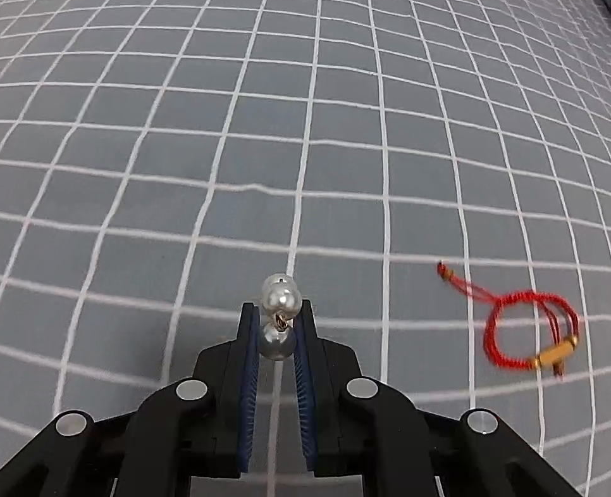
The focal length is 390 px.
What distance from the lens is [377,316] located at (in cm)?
19.0

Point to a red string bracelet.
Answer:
(527,334)

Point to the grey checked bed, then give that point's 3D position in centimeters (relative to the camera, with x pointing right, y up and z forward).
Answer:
[277, 94], at (-1.8, 10.3, 24.6)

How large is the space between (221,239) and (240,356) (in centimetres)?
10.7

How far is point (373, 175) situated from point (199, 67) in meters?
0.14

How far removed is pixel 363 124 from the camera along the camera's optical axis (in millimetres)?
244

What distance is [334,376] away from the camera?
0.298ft

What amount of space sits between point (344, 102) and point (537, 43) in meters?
0.31

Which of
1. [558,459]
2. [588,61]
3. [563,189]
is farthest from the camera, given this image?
[588,61]

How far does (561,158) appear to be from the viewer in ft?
0.89

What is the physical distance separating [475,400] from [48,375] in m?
0.21

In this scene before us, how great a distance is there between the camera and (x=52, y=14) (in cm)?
25.9

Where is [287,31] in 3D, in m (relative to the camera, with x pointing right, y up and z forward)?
(-0.012, 0.174, 0.279)

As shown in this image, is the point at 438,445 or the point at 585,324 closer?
the point at 438,445

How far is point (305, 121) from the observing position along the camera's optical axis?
23.8cm

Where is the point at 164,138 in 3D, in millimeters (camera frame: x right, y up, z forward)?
(-84, 66, 216)

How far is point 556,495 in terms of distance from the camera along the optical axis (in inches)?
1.90

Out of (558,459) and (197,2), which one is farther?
(197,2)

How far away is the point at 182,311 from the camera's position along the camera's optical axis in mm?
175
